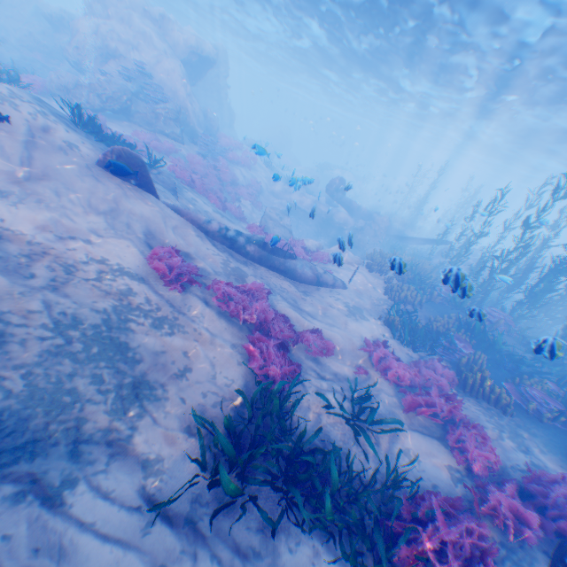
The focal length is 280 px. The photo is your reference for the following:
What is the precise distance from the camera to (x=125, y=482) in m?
4.07

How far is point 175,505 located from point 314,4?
26878 millimetres

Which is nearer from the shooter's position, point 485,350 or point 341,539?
point 341,539

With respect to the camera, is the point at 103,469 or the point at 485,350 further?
the point at 485,350

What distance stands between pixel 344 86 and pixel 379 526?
4518 cm

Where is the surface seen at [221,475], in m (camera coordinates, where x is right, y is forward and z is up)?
(-0.94, 4.25, -2.87)

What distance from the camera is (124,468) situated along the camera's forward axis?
165 inches

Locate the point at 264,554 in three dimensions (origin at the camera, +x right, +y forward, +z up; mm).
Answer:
(-279, 4156, -3968)

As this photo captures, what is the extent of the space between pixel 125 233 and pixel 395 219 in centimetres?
2905

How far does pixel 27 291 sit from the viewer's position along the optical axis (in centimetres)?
533

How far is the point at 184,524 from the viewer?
4059 millimetres

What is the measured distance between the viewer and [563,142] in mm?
23781

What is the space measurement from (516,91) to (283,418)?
25.5 m

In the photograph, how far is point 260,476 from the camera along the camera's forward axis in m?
5.00

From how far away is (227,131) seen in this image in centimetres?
3538

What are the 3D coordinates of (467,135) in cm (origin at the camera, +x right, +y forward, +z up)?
(2292, 3534, 1839)

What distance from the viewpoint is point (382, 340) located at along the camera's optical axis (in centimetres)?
975

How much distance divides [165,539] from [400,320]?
1029 cm

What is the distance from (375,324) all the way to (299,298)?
337 cm

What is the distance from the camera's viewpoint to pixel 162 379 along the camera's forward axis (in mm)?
5559

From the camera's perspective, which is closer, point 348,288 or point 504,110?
point 348,288

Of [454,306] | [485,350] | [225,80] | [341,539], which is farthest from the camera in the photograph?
[225,80]

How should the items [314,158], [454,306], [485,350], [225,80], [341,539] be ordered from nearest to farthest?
[341,539] → [485,350] → [454,306] → [225,80] → [314,158]
